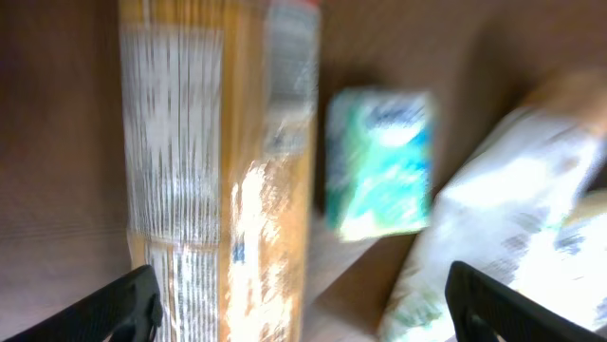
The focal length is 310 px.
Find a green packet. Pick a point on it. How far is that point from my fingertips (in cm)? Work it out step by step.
Where the fingertips would meet: at (302, 281), depth ~ 9.5 cm
Green packet: at (377, 137), depth ~ 13.4 cm
Forward = object depth - fingertip depth = 13.4 - 9.5 = 3.9 cm
Right of the fingertips ~ 3.3 cm
Down from the fingertips ~ -4.9 cm
Straight-line distance = sqrt(forward**2 + right**2 + down**2) = sqrt(3.9**2 + 3.3**2 + (-4.9)**2) = 7.1 cm
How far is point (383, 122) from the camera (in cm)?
13.3
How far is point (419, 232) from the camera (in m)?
0.197
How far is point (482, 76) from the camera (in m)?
0.182
